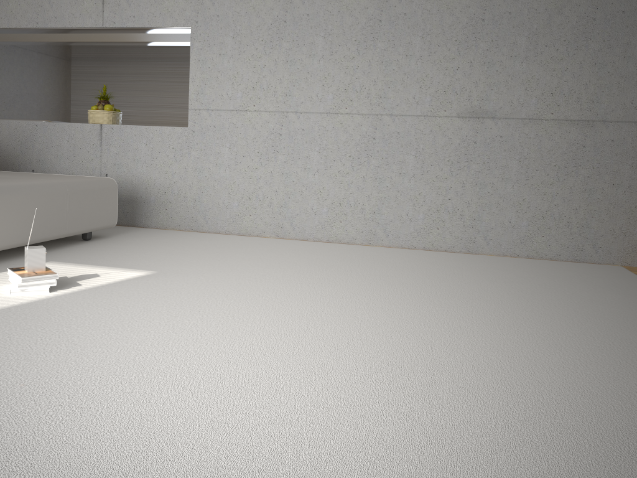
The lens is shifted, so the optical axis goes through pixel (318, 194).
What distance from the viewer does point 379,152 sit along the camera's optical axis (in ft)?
16.2

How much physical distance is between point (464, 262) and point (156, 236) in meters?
2.70

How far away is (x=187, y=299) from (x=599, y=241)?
3.46m

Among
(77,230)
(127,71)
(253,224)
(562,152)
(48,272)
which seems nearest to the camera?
(48,272)

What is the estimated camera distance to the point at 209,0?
205 inches

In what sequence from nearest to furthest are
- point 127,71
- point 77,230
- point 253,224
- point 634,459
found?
1. point 634,459
2. point 77,230
3. point 253,224
4. point 127,71

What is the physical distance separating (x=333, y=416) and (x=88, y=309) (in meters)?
1.55

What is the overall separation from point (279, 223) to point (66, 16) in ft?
9.87

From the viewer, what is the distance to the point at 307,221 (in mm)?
5126

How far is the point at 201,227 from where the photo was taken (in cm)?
536

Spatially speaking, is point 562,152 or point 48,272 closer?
point 48,272

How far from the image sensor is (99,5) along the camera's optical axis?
214 inches

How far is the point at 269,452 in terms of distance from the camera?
4.87 feet

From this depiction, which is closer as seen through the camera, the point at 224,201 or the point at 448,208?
the point at 448,208

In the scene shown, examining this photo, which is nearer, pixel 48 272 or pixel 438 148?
pixel 48 272

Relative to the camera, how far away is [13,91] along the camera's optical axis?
883 centimetres

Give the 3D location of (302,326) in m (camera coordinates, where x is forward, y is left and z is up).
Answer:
(2.58, 0.08, -0.62)

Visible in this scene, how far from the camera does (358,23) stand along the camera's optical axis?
4.91 metres

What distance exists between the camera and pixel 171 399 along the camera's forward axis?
5.82 ft

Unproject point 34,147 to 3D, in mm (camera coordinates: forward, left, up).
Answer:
(5706, 2947, 496)

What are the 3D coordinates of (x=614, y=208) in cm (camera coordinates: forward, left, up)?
(455, -245, -11)

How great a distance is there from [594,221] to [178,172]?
3.78 meters

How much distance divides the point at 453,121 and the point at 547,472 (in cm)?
365
